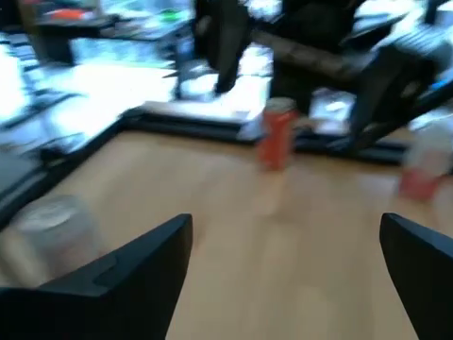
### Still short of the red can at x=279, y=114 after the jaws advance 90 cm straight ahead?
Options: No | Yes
No

